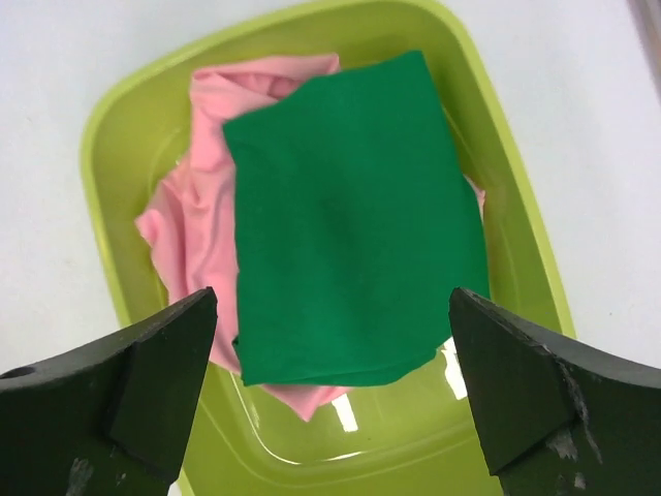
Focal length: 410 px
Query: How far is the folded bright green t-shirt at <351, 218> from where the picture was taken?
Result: I'd estimate 27.3 centimetres.
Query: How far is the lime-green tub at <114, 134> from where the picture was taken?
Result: I'd estimate 27.8 centimetres.
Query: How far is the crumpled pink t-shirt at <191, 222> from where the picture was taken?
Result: I'd estimate 30.6 centimetres.
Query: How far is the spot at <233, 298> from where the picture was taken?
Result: I'd estimate 31.2 centimetres.
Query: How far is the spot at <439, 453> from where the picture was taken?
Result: I'd estimate 31.8 centimetres.
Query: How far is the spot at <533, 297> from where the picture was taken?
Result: I'd estimate 27.8 centimetres.
